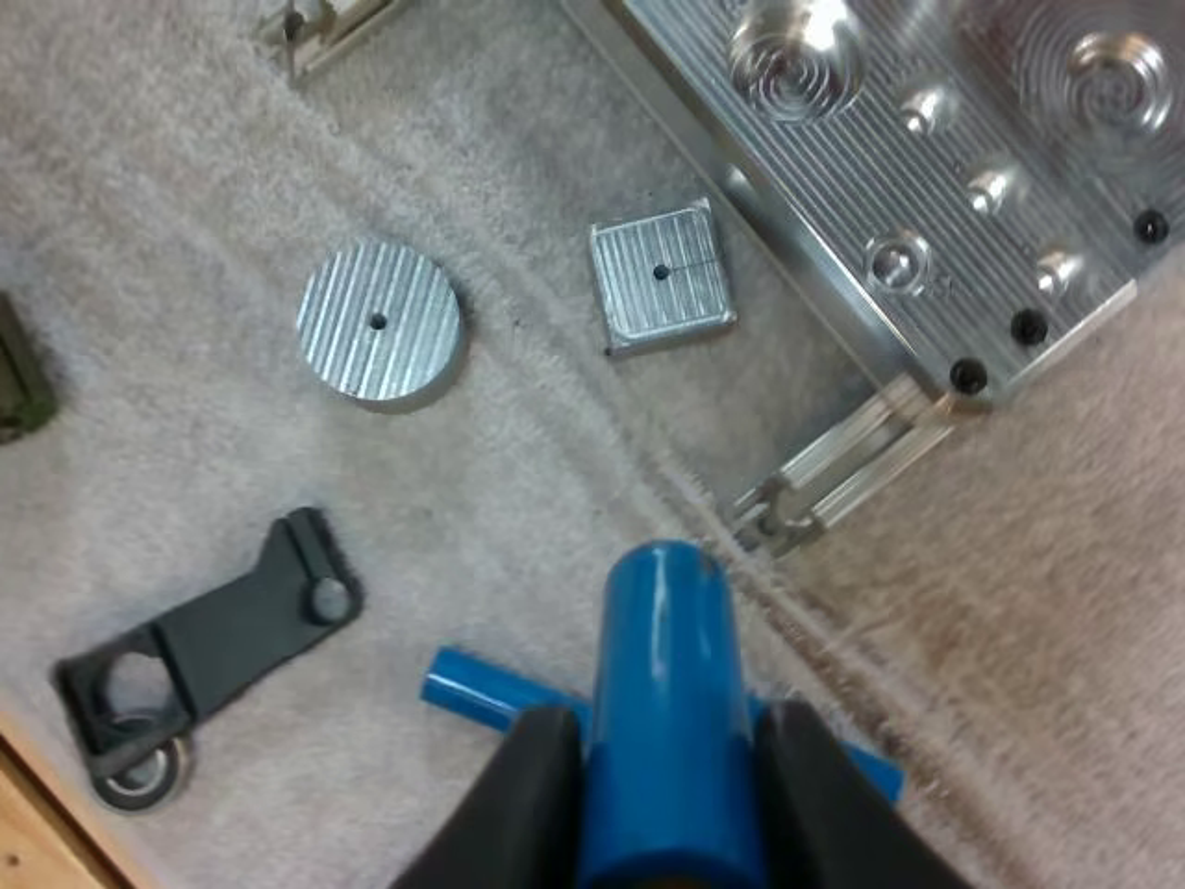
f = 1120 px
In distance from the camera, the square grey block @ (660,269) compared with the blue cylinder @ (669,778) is farther.
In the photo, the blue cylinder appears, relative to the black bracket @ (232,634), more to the right.
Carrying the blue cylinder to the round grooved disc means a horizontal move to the left in the frame.
